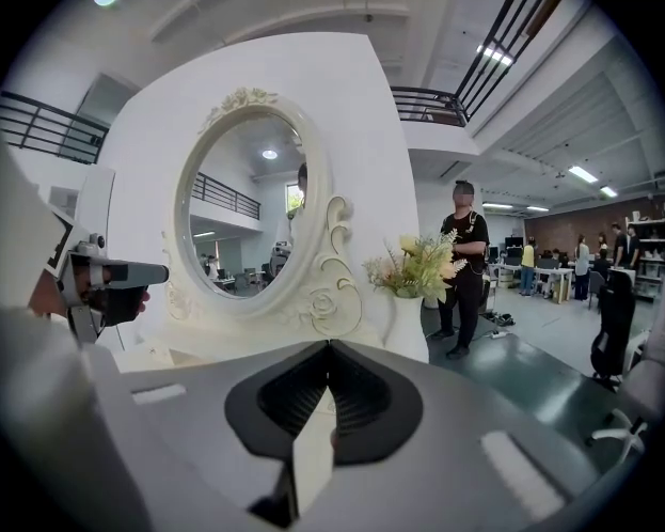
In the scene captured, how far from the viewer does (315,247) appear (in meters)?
0.357

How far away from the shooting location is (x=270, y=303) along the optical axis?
38.9 centimetres

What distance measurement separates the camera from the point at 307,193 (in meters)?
0.374

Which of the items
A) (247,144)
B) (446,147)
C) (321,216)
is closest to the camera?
(321,216)

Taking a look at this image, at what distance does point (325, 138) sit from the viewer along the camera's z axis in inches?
15.12

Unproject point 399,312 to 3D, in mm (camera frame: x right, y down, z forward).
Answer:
(159, 110, 359)

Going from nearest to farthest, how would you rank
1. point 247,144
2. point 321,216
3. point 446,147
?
point 321,216 → point 247,144 → point 446,147

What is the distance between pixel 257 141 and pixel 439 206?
4011mm

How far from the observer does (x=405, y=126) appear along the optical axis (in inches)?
77.88

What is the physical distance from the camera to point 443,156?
212.5 cm

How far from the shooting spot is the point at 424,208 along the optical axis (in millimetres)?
3297

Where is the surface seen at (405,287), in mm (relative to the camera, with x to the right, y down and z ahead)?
(157, 48, 332)

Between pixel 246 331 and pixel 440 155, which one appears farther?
pixel 440 155

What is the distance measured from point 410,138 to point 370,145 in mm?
2583

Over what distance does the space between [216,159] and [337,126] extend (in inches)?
18.86

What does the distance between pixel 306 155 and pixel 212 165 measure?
0.430 meters

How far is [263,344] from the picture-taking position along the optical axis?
0.405 m

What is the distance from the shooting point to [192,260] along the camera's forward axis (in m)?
0.491

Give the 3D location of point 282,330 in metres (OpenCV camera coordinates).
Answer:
(-0.133, 0.172, 0.404)

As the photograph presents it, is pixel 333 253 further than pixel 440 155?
No

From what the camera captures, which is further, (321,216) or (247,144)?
(247,144)

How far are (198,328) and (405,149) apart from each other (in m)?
0.898

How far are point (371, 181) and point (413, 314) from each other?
0.347 metres
